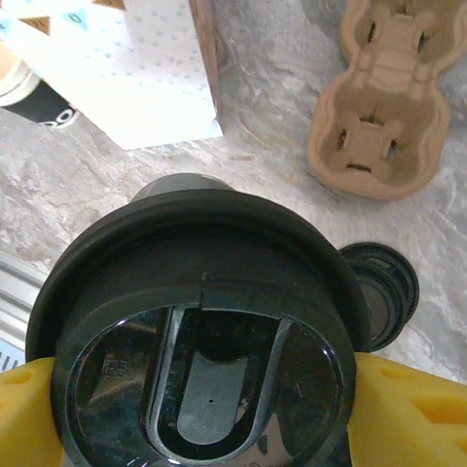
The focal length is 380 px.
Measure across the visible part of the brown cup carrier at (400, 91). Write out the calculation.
Real span ≈ 8.8 cm
Edges: (342, 75), (447, 105)
Apparent span = √((447 − 342)² + (105 − 75)²) = 109 px
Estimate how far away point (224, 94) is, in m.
0.404
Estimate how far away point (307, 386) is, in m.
0.084
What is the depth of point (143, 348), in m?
0.081
